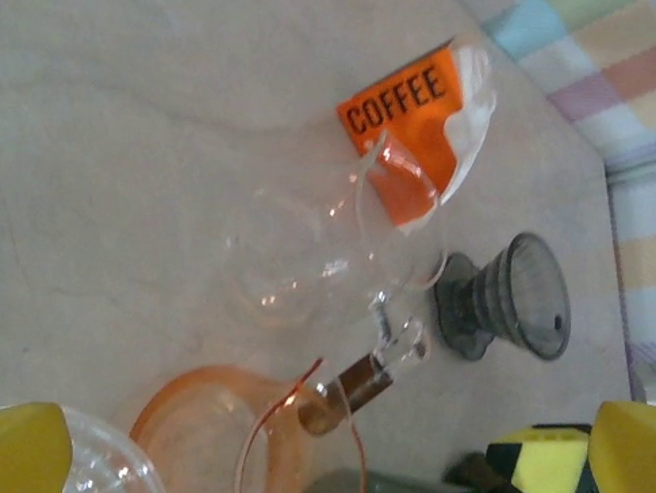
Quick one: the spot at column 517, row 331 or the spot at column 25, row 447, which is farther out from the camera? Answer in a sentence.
The spot at column 517, row 331 is further away.
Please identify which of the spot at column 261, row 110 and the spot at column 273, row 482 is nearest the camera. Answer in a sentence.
The spot at column 273, row 482 is nearer.
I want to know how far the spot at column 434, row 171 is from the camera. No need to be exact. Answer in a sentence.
It's 406 millimeters away.
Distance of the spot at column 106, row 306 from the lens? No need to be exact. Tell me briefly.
Somewhere near 272 millimeters.
